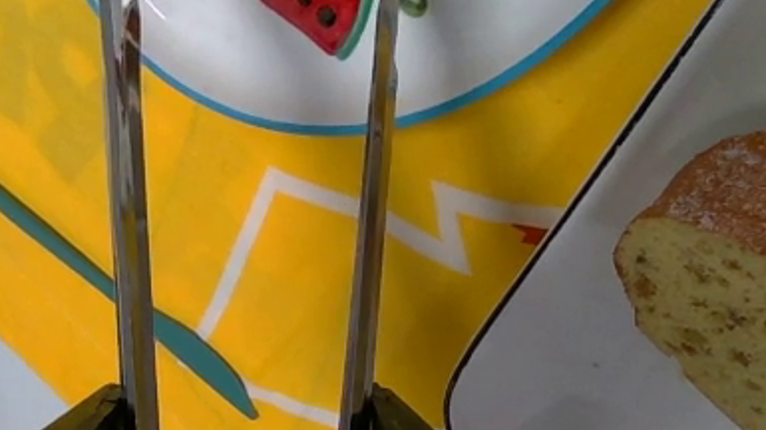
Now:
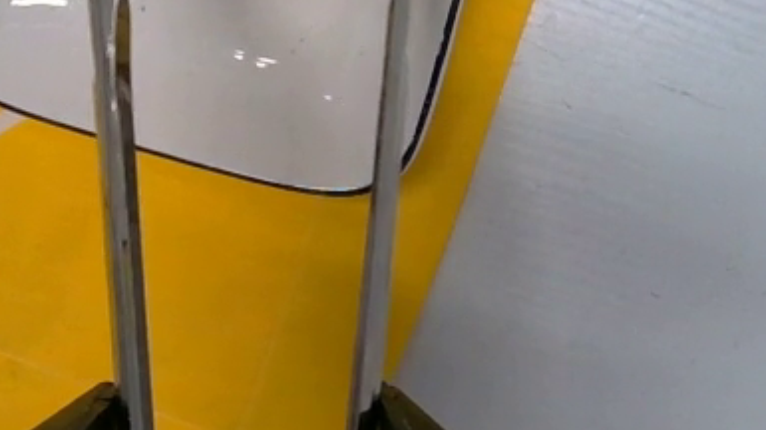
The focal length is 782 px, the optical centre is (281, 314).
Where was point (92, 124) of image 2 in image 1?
out of view
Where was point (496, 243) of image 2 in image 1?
out of view
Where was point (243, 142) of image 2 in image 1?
out of view
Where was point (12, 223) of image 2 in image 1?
out of view
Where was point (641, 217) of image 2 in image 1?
out of view
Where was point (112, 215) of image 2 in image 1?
out of view
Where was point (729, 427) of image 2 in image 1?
out of view
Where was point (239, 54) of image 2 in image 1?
out of view
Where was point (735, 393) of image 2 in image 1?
out of view
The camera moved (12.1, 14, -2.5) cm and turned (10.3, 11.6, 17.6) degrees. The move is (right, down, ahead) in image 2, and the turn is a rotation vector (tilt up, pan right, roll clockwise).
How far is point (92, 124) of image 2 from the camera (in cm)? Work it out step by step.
Same point in image 1: out of view, so can't triangulate
Depth ~ 23.9 cm
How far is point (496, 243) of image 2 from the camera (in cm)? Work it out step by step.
Same point in image 1: out of view, so can't triangulate
Depth ~ 24.5 cm
